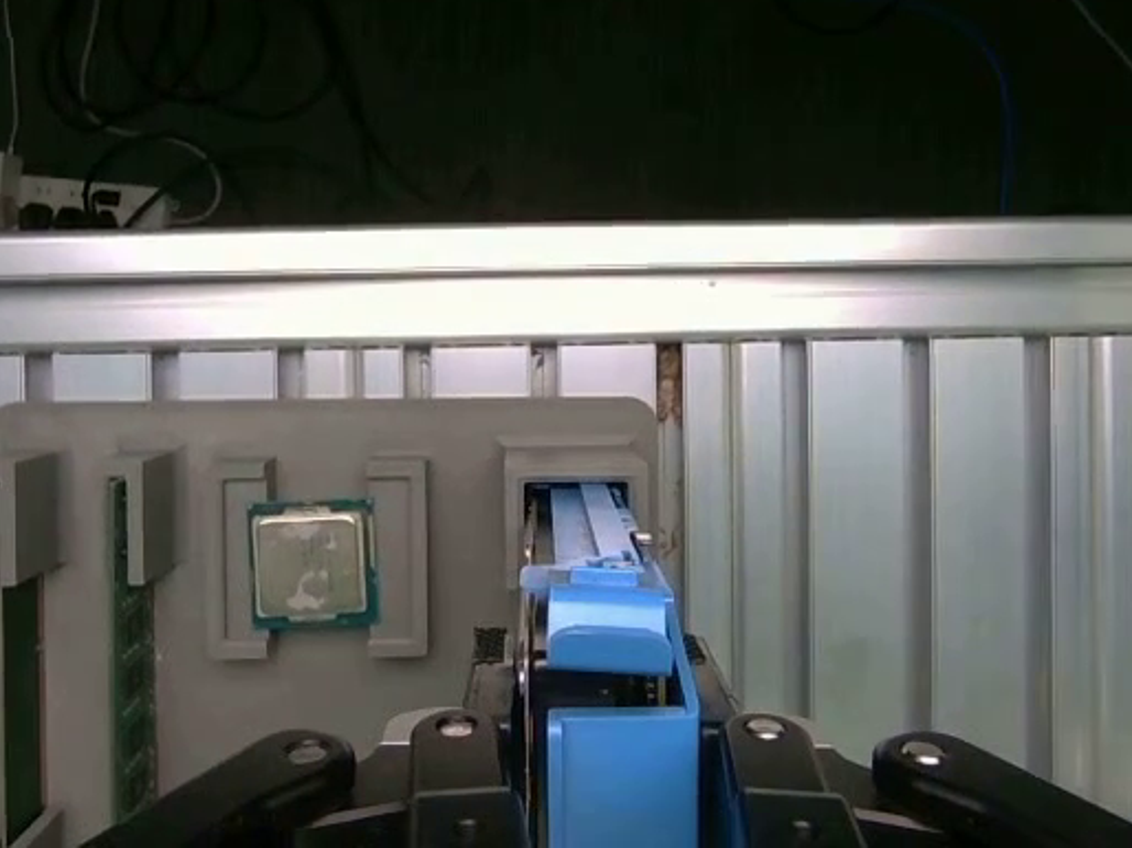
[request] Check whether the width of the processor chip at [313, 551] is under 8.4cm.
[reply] Yes.
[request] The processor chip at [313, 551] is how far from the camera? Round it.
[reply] 25cm.
